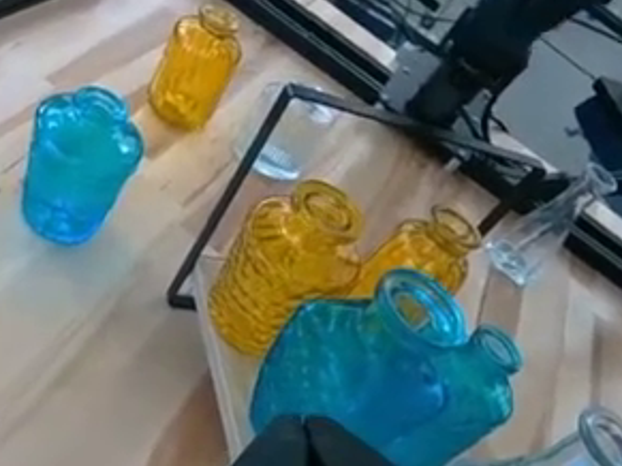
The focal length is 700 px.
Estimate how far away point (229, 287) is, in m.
0.41
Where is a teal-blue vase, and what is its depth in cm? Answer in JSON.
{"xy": [86, 140], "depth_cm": 41.9}
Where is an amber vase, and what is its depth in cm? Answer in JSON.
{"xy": [291, 266], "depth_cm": 37.7}
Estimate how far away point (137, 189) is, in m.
0.54
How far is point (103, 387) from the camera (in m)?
0.42
